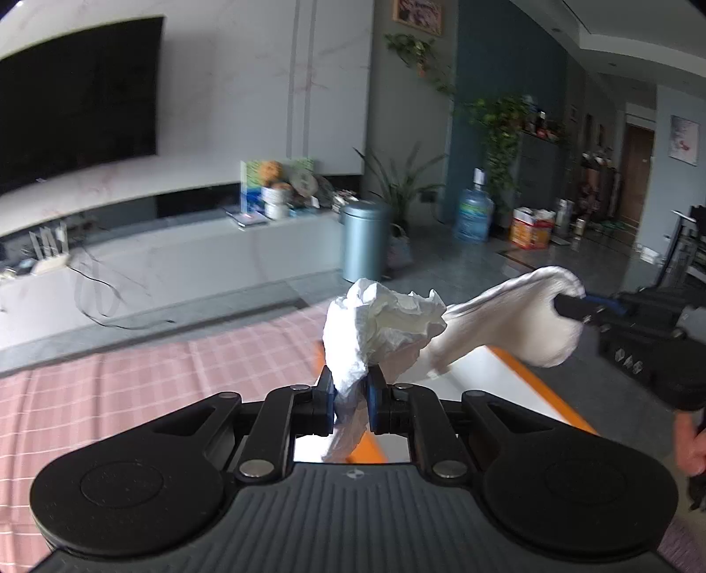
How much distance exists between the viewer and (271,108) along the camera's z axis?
4.736 ft

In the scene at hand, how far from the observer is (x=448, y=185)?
7.665ft

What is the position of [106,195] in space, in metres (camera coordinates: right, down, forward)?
(-1.161, -0.457, 1.162)

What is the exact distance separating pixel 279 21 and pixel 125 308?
62.29 inches

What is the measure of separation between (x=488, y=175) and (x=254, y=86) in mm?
1911

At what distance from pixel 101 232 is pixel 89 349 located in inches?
22.55

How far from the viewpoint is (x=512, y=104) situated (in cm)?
208.2

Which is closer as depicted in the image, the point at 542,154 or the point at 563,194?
the point at 542,154

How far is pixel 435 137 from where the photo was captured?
82.51 inches

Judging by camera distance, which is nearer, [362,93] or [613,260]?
[362,93]

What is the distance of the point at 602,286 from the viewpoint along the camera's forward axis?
1.946 m

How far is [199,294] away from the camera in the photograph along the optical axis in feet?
4.619

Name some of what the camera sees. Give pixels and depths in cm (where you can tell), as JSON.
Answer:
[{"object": "pink checked cloth", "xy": [132, 375], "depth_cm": 42.6}, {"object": "crumpled white tissue wad", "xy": [379, 326]}]

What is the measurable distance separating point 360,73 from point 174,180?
3.865 feet

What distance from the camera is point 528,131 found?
227.1cm

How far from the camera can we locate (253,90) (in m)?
1.347

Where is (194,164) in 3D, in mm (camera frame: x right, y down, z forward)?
(-772, -621, 1366)

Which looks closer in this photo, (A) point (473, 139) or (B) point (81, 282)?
(B) point (81, 282)
